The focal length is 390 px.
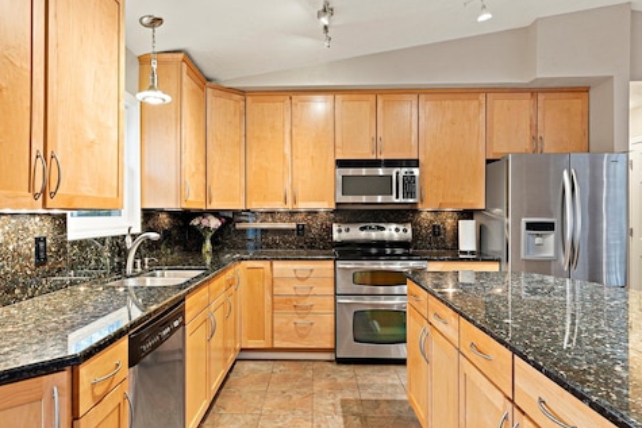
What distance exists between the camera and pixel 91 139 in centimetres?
154

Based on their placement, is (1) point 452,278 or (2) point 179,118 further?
(2) point 179,118

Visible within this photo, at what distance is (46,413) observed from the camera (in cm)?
94

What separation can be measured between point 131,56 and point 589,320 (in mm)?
2963

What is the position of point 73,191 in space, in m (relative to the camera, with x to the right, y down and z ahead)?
(-0.93, -0.09, 1.42)

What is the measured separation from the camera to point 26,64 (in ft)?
3.88

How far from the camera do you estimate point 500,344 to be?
3.89 ft

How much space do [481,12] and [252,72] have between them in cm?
184

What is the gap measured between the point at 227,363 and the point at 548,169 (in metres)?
2.87

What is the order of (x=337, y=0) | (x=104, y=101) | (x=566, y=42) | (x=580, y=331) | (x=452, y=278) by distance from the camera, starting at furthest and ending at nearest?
(x=566, y=42), (x=337, y=0), (x=452, y=278), (x=104, y=101), (x=580, y=331)

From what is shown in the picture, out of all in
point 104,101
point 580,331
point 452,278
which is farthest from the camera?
point 452,278

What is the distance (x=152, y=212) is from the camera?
309cm

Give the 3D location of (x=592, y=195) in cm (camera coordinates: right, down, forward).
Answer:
(212, -15, 323)

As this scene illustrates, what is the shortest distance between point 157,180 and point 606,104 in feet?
12.1

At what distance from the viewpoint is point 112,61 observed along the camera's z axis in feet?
5.66

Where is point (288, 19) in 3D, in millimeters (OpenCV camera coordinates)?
(-220, -1281, 2591)

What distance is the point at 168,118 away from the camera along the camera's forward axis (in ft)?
9.39

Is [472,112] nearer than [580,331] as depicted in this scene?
No

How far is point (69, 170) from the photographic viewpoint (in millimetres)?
1394

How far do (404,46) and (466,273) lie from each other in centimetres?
220

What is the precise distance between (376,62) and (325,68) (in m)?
0.46

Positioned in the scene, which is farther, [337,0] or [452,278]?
[337,0]

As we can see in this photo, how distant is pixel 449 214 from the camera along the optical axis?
3961 millimetres
